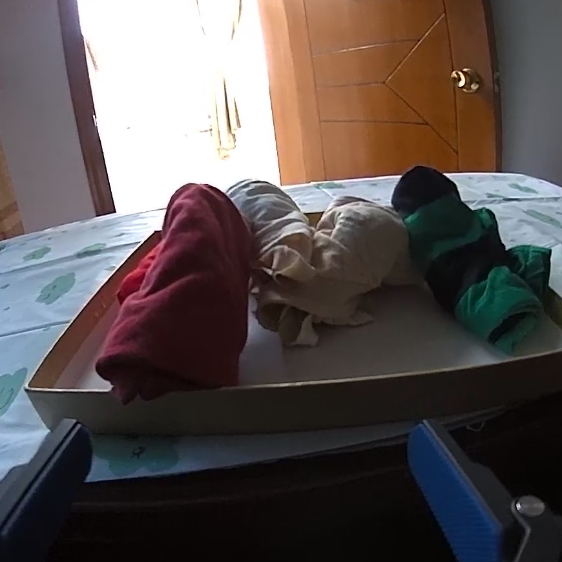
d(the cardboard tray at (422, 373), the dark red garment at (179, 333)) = 10 cm
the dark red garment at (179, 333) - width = 5 cm
